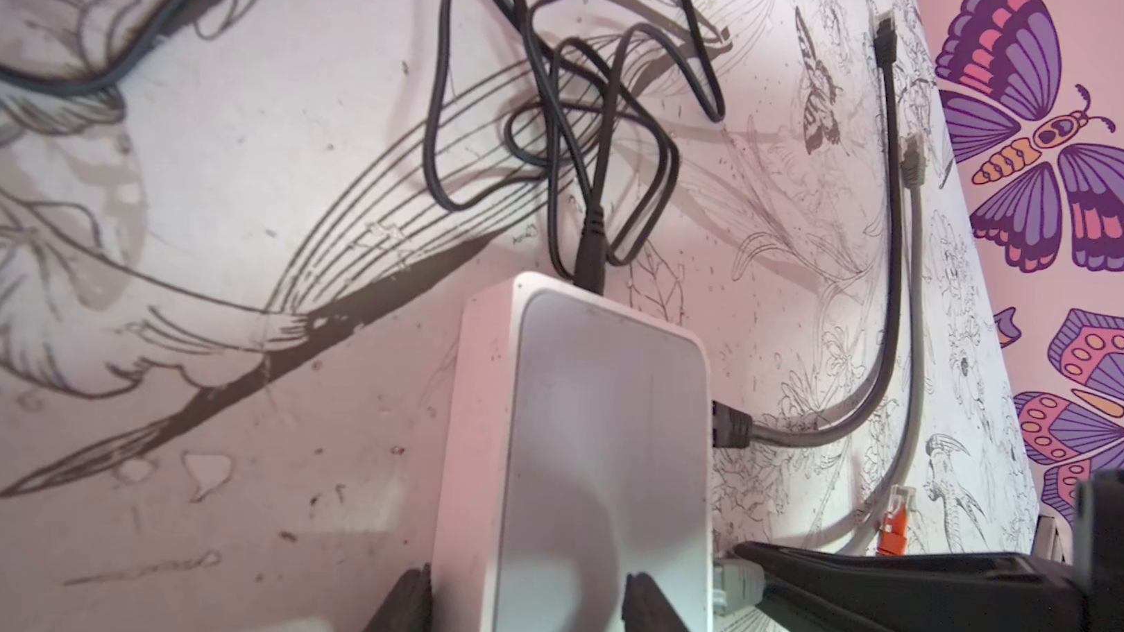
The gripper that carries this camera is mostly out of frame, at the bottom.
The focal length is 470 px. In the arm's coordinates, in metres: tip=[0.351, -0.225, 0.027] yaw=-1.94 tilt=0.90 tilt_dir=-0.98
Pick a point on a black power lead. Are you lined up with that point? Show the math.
Black power lead: at (598, 249)
Spot straight below the gripper: (523, 604)
Error right in the picture ≈ 0.032 m
Error up in the picture ≈ 0.082 m
Picture right, in the arm's axes = (cos(yaw), sin(yaw)) = (cos(-1.94), sin(-1.94)) = (-0.361, -0.933)
Picture up, in the arm's axes = (-sin(yaw), cos(yaw)) = (0.933, -0.361)
Move = error right × picture right + error up × picture up = 0.032 × (-0.361, -0.933) + 0.082 × (0.933, -0.361) = (0.065, -0.059) m
New position = tip + move = (0.351, -0.225) + (0.065, -0.059) = (0.416, -0.284) m
Distance to move = √(0.065² + (-0.059)²) = 0.088 m
Lined up (within 0.02 m)? 0.088 ≥ 0.02, so no
